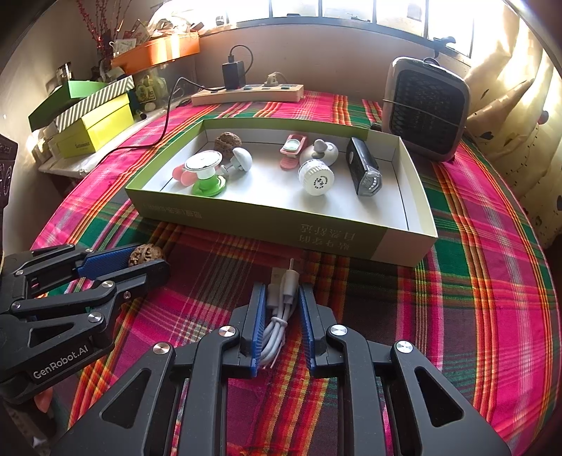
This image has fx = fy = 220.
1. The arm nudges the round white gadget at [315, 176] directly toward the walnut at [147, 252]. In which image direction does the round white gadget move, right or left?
left
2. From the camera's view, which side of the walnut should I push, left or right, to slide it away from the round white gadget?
right
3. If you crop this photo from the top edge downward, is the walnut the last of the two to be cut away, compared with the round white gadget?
yes
